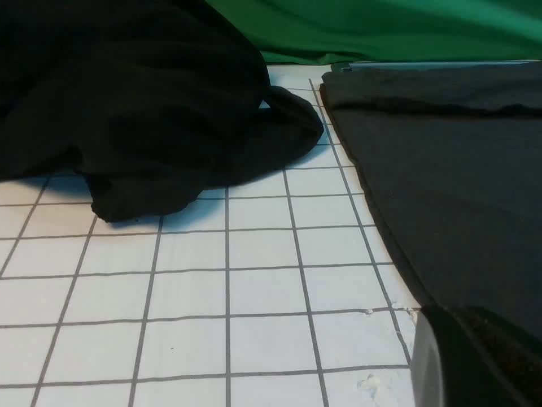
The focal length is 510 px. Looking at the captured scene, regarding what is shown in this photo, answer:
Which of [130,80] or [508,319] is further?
[130,80]

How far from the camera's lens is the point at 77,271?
0.33 m

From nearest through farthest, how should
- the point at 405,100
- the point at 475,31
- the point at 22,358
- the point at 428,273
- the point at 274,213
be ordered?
1. the point at 22,358
2. the point at 428,273
3. the point at 274,213
4. the point at 405,100
5. the point at 475,31

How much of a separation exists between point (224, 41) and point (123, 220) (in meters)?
0.19

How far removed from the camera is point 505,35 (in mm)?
605

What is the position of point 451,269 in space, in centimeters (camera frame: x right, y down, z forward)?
(11.6, 4.3, 32.9)

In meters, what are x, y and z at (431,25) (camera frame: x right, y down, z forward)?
(0.184, -0.205, 0.595)

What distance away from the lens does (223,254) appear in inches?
13.52

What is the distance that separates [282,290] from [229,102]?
0.17 metres

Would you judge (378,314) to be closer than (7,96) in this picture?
Yes

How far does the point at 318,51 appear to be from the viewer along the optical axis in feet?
2.00

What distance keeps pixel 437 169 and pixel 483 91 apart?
15.8 centimetres

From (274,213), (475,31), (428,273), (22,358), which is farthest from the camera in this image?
(475,31)

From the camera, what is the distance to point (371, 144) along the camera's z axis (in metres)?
0.45

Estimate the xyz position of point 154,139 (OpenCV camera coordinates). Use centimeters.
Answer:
(-8.0, -4.4, 35.1)

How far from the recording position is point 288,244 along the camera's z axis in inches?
13.88

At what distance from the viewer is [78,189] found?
0.40 meters

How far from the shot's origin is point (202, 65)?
415 millimetres

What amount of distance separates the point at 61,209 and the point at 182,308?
143 mm

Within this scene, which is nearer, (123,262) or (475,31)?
(123,262)

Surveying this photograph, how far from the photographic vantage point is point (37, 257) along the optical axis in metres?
0.34

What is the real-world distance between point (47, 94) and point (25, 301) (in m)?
0.18

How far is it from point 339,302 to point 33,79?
32.0cm
